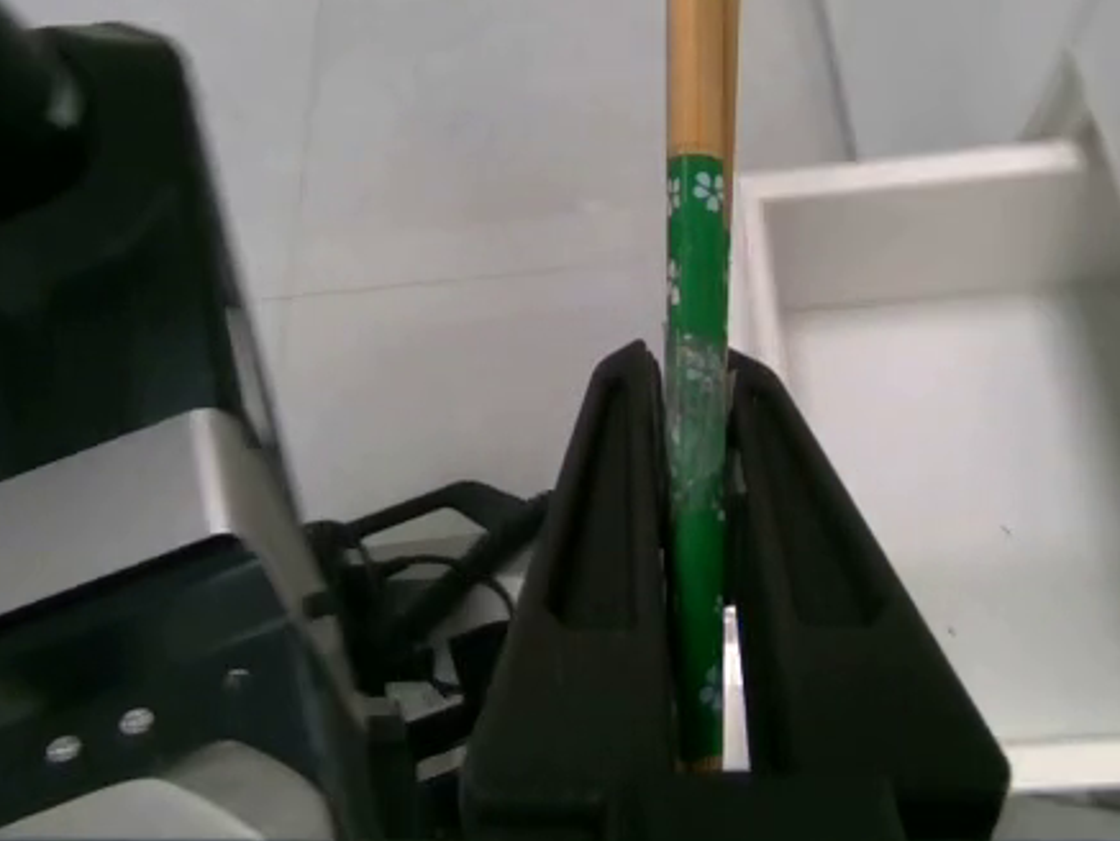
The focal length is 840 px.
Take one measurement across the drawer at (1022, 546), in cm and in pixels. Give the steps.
Real span ≈ 32.0 cm
Edges: (889, 163), (1106, 785)
Apparent span = √((1106 - 889)² + (785 - 163)²) = 659 px
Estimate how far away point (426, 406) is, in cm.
102.6
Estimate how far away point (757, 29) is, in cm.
110.2
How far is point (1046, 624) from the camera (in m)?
0.491
